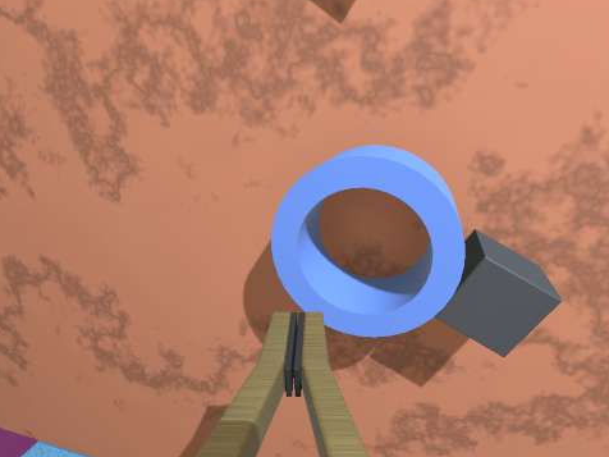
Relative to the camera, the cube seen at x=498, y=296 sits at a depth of 18.6 cm.
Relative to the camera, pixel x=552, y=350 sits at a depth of 23.2 cm.
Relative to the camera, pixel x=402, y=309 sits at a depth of 20.3 cm.
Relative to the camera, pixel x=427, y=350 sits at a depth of 26.0 cm.
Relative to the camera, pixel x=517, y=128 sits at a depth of 20.0 cm.
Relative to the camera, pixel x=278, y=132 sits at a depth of 24.3 cm.
